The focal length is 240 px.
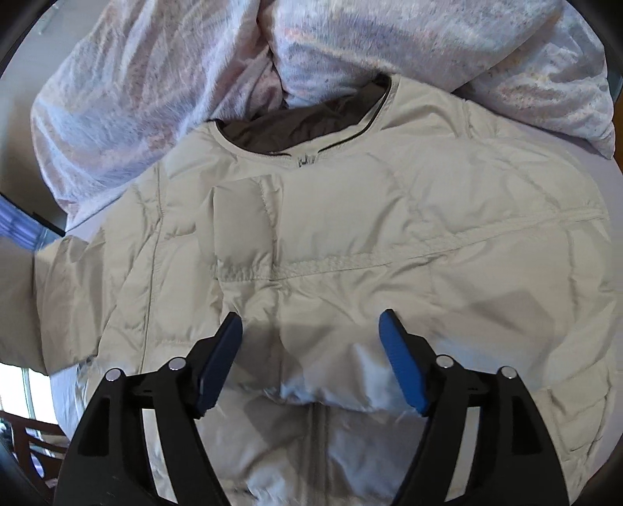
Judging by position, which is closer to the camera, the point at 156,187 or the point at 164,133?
the point at 156,187

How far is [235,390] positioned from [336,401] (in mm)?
50

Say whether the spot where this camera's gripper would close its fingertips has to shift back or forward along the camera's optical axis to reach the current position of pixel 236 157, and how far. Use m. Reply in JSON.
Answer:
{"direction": "forward", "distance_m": 0.057}

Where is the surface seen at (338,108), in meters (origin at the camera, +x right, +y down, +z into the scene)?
(0.026, -0.142, 0.198)

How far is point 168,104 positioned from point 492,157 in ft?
1.132

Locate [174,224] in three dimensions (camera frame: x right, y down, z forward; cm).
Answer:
(-11.0, -2.7, 17.1)

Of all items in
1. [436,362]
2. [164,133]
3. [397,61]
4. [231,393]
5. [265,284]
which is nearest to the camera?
[436,362]

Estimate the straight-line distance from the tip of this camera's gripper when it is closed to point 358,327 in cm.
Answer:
2.7

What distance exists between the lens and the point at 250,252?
5.43 inches

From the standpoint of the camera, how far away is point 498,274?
10.2cm

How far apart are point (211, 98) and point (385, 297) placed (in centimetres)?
26.3

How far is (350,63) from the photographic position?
17.8cm

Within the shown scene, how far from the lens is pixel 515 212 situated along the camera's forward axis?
11.0 cm

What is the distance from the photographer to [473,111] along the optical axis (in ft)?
0.477

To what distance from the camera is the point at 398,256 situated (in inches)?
4.87

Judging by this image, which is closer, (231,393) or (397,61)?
(231,393)

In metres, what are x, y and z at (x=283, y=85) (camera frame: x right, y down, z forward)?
(-0.031, -0.189, 0.214)

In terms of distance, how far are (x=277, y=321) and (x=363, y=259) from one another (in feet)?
0.184

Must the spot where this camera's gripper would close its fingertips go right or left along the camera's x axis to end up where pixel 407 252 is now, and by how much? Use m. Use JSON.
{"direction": "right", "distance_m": 0.050}

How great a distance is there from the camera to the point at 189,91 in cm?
20.6

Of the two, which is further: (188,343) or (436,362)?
(188,343)

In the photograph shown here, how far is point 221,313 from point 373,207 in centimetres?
10.7

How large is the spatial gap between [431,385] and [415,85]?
0.222 meters

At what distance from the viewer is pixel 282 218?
14.7 centimetres

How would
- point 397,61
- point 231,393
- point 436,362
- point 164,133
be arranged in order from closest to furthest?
point 436,362 → point 231,393 → point 397,61 → point 164,133

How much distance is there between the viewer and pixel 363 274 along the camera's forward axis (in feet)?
0.412

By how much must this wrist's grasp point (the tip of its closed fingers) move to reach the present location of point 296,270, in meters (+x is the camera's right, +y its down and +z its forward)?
(-0.009, -0.029, 0.006)
